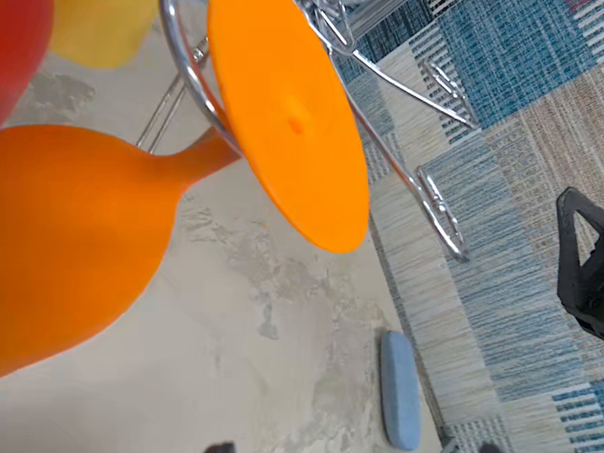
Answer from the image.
Of the spot at <20, 2> and the spot at <174, 178>, is the latter farther from the camera? (yes/no)

no

Depth ordering question: the spot at <111, 360> in front of the spot at <289, 425> relative to the camera? (yes/no)

yes

What is the distance between the camera and the spot at <488, 186> in meters? Digits only.

0.738

how far the spot at <174, 178> from the spot at <488, 186>
[meters] Digits only.

0.689

What is the distance between the camera and the spot at <138, 365> in meters? Digits only.

0.434

Give the depth of the spot at <55, 399> relative to the camera. [meters] Digits only.

0.380

Straight-line distance, the spot at <138, 365> to the spot at <20, 2> in meters? Digits only.

0.318

